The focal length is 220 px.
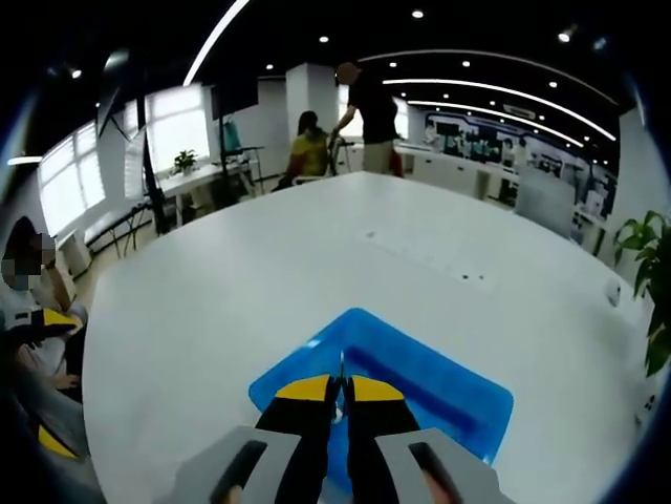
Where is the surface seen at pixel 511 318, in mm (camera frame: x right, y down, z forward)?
(243, 72, 236)

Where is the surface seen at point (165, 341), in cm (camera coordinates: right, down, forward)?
(-22.8, 9.8, 21.4)

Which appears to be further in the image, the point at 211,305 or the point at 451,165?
the point at 451,165

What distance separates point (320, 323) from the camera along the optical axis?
0.252 meters

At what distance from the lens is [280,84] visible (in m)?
3.378

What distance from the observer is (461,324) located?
0.782 feet

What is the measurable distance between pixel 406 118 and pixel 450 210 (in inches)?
252.94

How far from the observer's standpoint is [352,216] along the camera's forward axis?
520mm

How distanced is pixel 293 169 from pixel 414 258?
70.13 inches

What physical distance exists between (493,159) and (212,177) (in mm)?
5166

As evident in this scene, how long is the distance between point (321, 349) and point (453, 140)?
557.9 centimetres

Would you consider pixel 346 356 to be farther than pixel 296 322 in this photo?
No

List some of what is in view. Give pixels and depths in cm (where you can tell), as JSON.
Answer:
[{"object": "blue container", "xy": [446, 394], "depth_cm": 15.2}, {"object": "thin metal tweezers", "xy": [342, 361]}]

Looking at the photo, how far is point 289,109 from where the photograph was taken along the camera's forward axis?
335.6cm

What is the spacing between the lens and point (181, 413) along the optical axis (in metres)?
0.143

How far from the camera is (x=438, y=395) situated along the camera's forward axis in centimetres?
15.8

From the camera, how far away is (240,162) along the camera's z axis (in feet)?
6.354

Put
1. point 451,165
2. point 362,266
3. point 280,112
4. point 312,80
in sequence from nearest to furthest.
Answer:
point 362,266 → point 451,165 → point 312,80 → point 280,112
